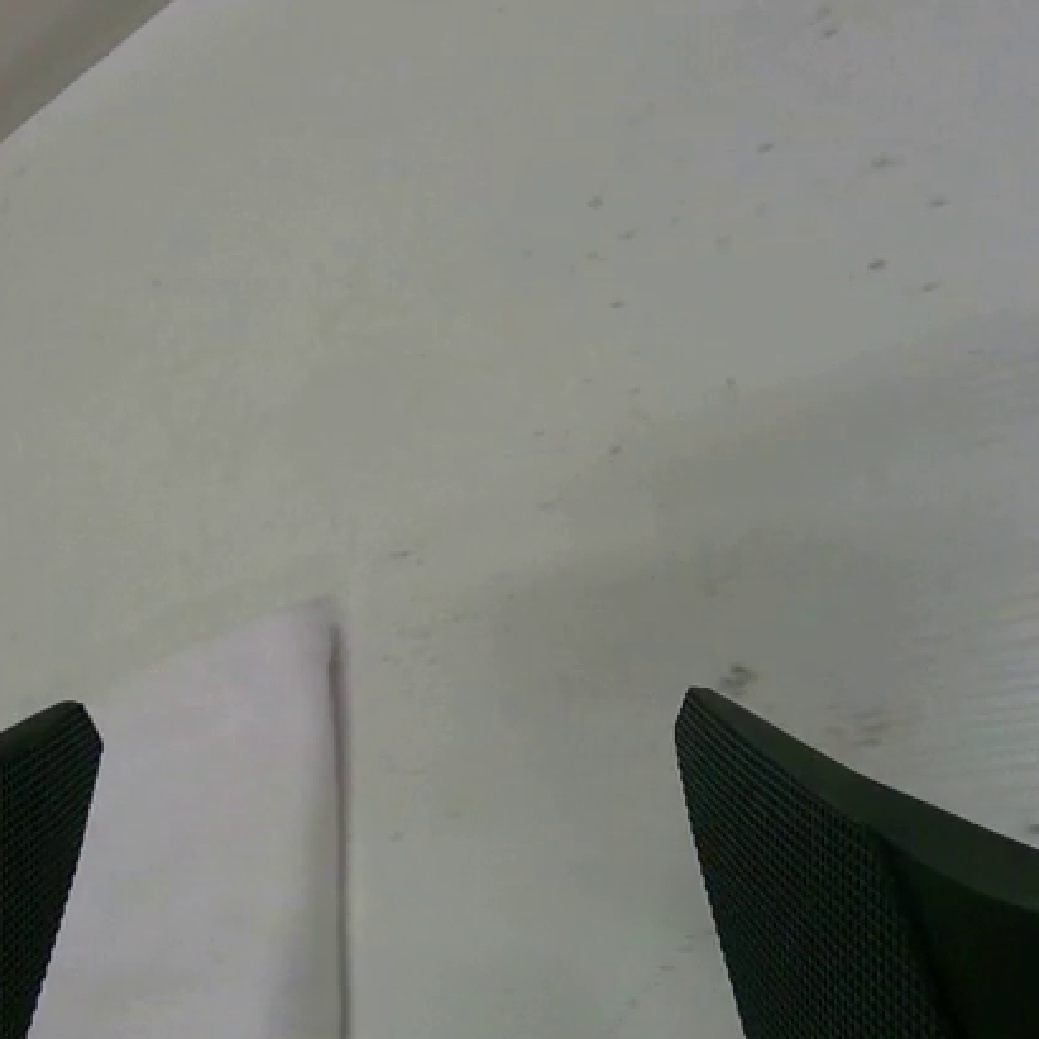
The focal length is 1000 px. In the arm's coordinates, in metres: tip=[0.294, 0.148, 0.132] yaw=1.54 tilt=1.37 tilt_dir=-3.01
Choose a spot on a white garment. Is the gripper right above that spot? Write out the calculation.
White garment: pixel (185, 1035)
Spot straight below the gripper: (701, 833)
Gap right in the image ≈ -0.175 m
Gap up in the image ≈ -0.040 m
Image right, in the arm's axes = (cos(yaw), sin(yaw)) = (cos(1.54), sin(1.54)) = (0.031, 1.000)
Image up, in the arm's axes = (-sin(yaw), cos(yaw)) = (-1.000, 0.031)
Move = gap right × image right + gap up × image up = -0.175 × (0.031, 1.000) + (-0.040) × (-1.000, 0.031) = (0.035, -0.176) m
Goal = tip + move = (0.294, 0.148) + (0.035, -0.176) = (0.329, -0.028) m
Distance to move = √(0.035² + (-0.176)²) = 0.179 m
Lined up (within 0.02 m)? 0.179 ≥ 0.02, so no
